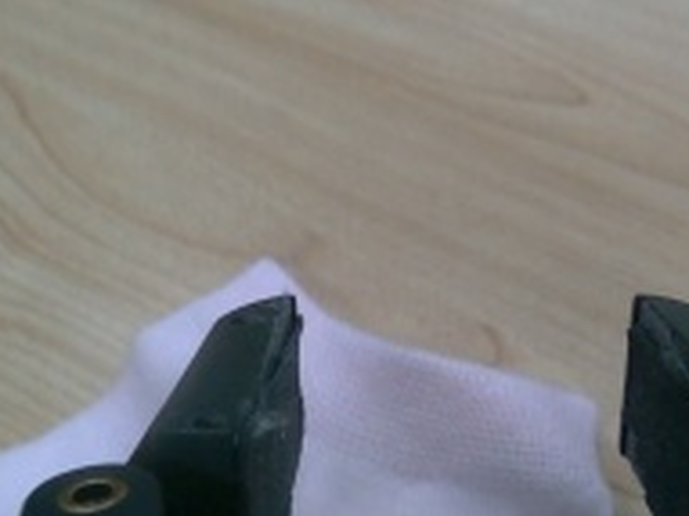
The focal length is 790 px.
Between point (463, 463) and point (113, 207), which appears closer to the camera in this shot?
point (463, 463)

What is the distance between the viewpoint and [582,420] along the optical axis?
0.105m

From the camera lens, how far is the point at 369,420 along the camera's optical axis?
0.121 metres

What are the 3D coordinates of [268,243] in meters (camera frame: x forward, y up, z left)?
(0.152, 0.003, 0.014)

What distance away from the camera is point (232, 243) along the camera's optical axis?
15.3 centimetres

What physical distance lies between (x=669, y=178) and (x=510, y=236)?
0.033 metres

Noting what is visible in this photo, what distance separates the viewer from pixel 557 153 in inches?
6.09

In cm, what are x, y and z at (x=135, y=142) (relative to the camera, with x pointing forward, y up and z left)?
(17.4, 2.4, 4.4)

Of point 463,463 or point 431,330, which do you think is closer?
point 463,463

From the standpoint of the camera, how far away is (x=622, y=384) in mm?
123

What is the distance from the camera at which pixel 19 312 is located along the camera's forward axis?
0.151 m

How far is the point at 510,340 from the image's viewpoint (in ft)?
0.430

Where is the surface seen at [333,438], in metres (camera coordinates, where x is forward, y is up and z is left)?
(0.117, -0.027, 0.001)

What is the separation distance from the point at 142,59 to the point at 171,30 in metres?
0.011

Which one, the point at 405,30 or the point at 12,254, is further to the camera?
the point at 405,30

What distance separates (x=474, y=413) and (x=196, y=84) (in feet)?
0.340

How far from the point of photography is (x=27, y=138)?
0.180 meters

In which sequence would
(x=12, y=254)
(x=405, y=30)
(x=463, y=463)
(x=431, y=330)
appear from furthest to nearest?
(x=405, y=30) > (x=12, y=254) > (x=431, y=330) > (x=463, y=463)

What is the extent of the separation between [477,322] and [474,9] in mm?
86

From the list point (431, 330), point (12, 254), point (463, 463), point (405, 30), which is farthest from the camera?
point (405, 30)

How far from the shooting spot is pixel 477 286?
13.9 cm

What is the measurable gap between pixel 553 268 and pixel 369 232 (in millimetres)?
35

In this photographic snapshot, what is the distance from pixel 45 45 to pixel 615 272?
0.146 meters
